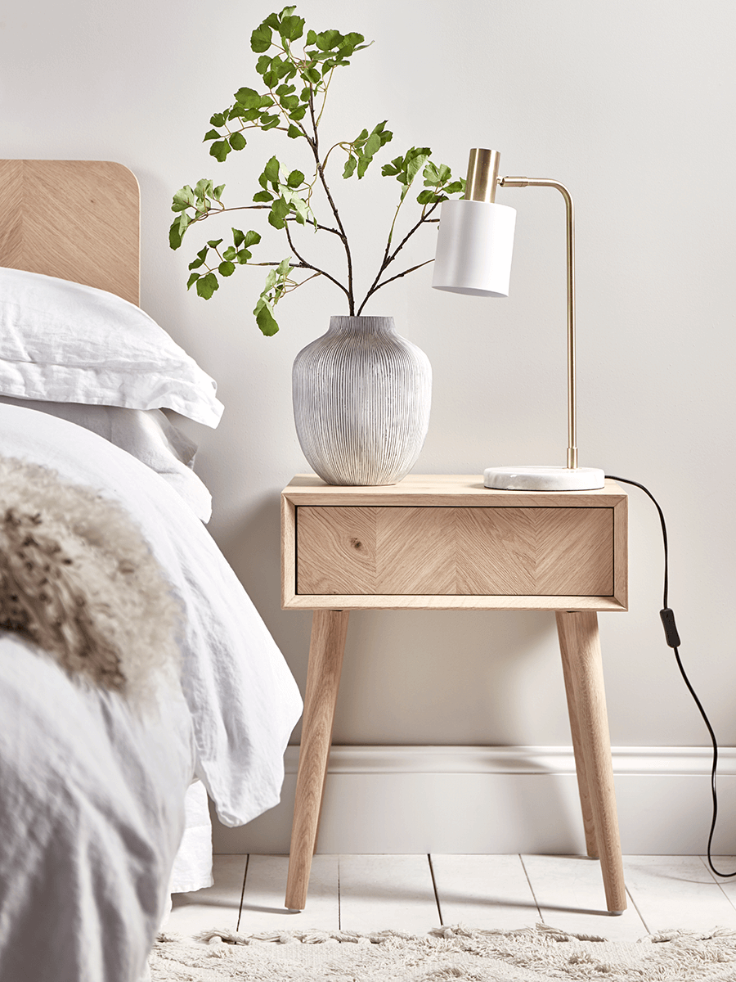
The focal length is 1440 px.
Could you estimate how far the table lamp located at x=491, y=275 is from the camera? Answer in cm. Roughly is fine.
Roughly 194 centimetres
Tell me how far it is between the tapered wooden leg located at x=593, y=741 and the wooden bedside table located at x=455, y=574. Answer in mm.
Roughly 301 millimetres
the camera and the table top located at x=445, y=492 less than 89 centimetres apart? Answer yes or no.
No
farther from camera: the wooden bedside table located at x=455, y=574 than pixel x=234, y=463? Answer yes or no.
No
